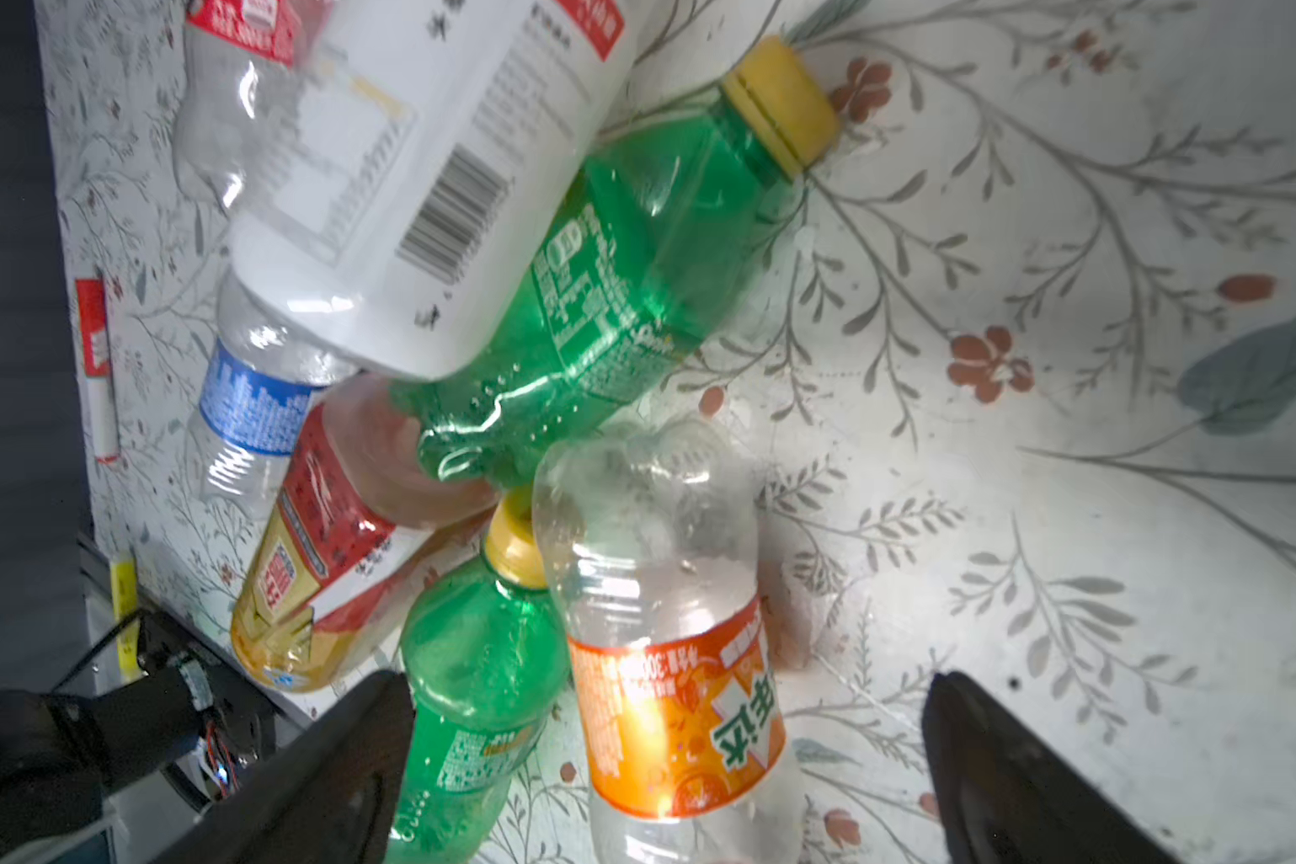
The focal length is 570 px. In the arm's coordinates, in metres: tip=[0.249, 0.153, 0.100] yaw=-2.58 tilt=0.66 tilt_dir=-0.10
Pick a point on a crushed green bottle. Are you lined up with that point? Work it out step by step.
Crushed green bottle: pixel (639, 270)
Going straight down, the gripper lands at: (819, 534)
Gap right in the image: about -0.036 m
Gap up in the image: about 0.072 m
Image right, in the arm's axes = (cos(yaw), sin(yaw)) = (cos(-2.58), sin(-2.58)) = (-0.846, -0.533)
Image up, in the arm's axes = (-sin(yaw), cos(yaw)) = (0.533, -0.846)
Move = gap right * image right + gap up * image up = -0.036 * (-0.846, -0.533) + 0.072 * (0.533, -0.846) = (0.069, -0.042) m
New position = tip + move = (0.249, 0.153) + (0.069, -0.042) = (0.318, 0.111) m
Distance to move = sqrt(0.069^2 + (-0.042)^2) = 0.081 m
Lined up (within 0.02 m)? 0.081 >= 0.02, so no
